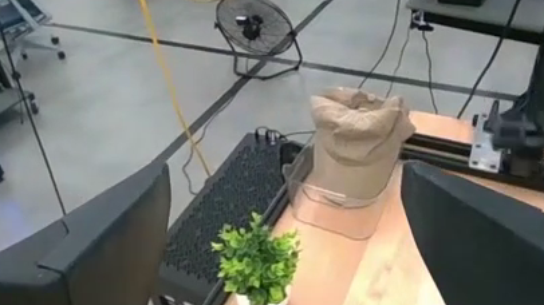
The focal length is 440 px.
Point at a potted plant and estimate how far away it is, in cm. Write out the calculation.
Pixel: (259, 256)
Endpoints: (220, 257), (292, 276)
Size in pixels = sqrt((292 - 220)^2 + (276 - 257)^2) = 74 px
Real size: about 9.6 cm
Depth = focal length * real size / size in pixels = 440 * 9.6 / 74 = 57.1 cm
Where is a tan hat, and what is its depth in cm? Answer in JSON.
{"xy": [363, 126], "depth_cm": 72.0}
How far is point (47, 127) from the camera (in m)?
2.833
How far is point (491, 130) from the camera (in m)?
0.895
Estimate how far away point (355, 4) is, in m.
4.107
